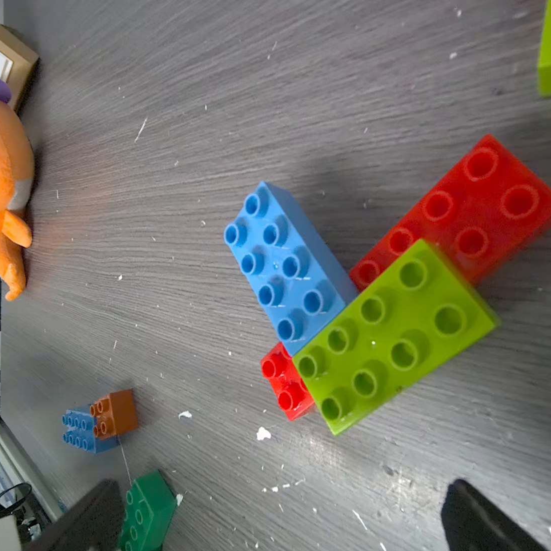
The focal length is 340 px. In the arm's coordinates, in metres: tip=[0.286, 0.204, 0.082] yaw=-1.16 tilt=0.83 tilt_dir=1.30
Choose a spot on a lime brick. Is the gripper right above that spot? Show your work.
Lime brick: pixel (421, 314)
Where the gripper would land: (393, 430)
Gap right in the image: about 0.027 m
Gap up in the image: about 0.048 m
Image right, in the arm's axes = (cos(yaw), sin(yaw)) = (cos(-1.16), sin(-1.16)) = (0.399, -0.917)
Image up, in the arm's axes = (-sin(yaw), cos(yaw)) = (0.917, 0.399)
Move = gap right * image right + gap up * image up = 0.027 * (0.399, -0.917) + 0.048 * (0.917, 0.399) = (0.055, -0.006) m
Target = tip + move = (0.286, 0.204) + (0.055, -0.006) = (0.341, 0.198) m
Distance to move = sqrt(0.055^2 + (-0.006)^2) = 0.055 m
Lined up (within 0.02 m)? 0.055 >= 0.02, so no
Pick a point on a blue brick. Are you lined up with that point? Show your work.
Blue brick: pixel (301, 282)
Where the gripper would land: (393, 430)
Gap right in the image: about -0.019 m
Gap up in the image: about 0.059 m
Image right, in the arm's axes = (cos(yaw), sin(yaw)) = (cos(-1.16), sin(-1.16)) = (0.399, -0.917)
Image up, in the arm's axes = (-sin(yaw), cos(yaw)) = (0.917, 0.399)
Move = gap right * image right + gap up * image up = -0.019 * (0.399, -0.917) + 0.059 * (0.917, 0.399) = (0.047, 0.041) m
Target = tip + move = (0.286, 0.204) + (0.047, 0.041) = (0.333, 0.245) m
Distance to move = sqrt(0.047^2 + 0.041^2) = 0.062 m
Lined up (within 0.02 m)? 0.062 >= 0.02, so no
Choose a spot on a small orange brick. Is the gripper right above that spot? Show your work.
Small orange brick: pixel (113, 409)
Where the gripper would land: (393, 430)
Gap right in the image: about -0.230 m
Gap up in the image: about -0.030 m, ignoring height (the point only appears above the landing spot because of the viewpoint)
Image right, in the arm's axes = (cos(yaw), sin(yaw)) = (cos(-1.16), sin(-1.16)) = (0.399, -0.917)
Image up, in the arm's axes = (-sin(yaw), cos(yaw)) = (0.917, 0.399)
Move = gap right * image right + gap up * image up = -0.230 * (0.399, -0.917) + (-0.030) * (0.917, 0.399) = (-0.119, 0.199) m
Target = tip + move = (0.286, 0.204) + (-0.119, 0.199) = (0.167, 0.403) m
Distance to move = sqrt((-0.119)^2 + 0.199^2) = 0.232 m
Lined up (within 0.02 m)? 0.232 >= 0.02, so no
